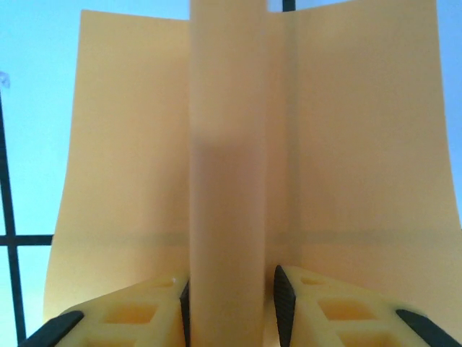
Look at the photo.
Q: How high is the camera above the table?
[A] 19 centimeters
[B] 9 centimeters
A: B
